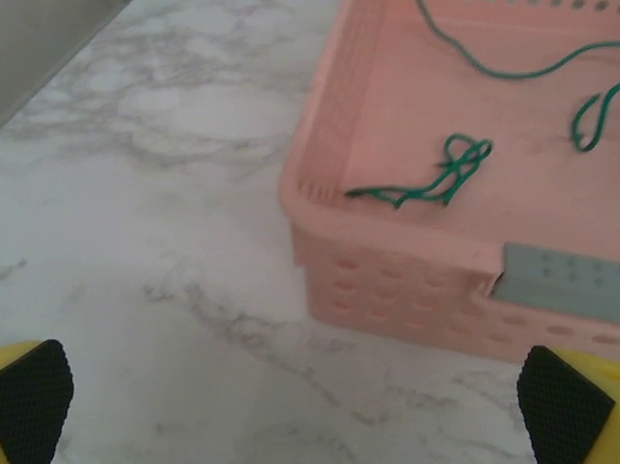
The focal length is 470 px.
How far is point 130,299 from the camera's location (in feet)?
0.685

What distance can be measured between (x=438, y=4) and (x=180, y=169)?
221mm

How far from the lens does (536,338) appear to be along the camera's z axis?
16.6 cm

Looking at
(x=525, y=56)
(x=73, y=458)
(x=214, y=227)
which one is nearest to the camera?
(x=73, y=458)

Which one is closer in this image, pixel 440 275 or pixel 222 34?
pixel 440 275

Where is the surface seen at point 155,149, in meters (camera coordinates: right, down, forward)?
(-0.091, -0.048, 0.270)

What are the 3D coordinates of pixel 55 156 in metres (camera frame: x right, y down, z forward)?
(-0.149, -0.044, 0.266)

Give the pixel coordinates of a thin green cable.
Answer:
(440, 182)

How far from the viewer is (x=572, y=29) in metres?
0.328

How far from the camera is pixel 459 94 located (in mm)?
296

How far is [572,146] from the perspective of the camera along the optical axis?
26.6 cm

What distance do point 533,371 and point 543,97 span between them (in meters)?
0.249

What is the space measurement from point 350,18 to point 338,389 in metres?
0.162

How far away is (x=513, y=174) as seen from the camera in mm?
254

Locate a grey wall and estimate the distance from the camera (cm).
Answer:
[6, 23], 33.8 cm

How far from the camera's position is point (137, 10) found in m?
0.373

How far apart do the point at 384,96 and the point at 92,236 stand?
0.190 metres

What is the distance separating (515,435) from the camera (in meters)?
0.176

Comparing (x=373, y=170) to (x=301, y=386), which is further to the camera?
(x=373, y=170)
